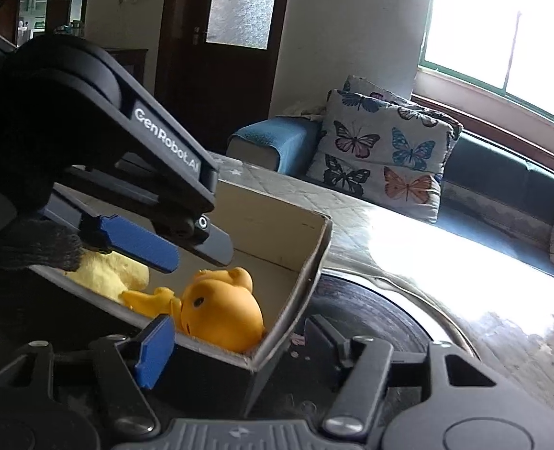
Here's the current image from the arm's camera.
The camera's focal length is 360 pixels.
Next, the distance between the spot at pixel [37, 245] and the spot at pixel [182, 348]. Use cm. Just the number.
8.7
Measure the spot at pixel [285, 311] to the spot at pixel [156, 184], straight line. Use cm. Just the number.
11.3
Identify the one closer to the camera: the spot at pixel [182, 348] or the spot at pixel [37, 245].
spot at pixel [37, 245]
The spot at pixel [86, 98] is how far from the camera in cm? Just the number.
7.4
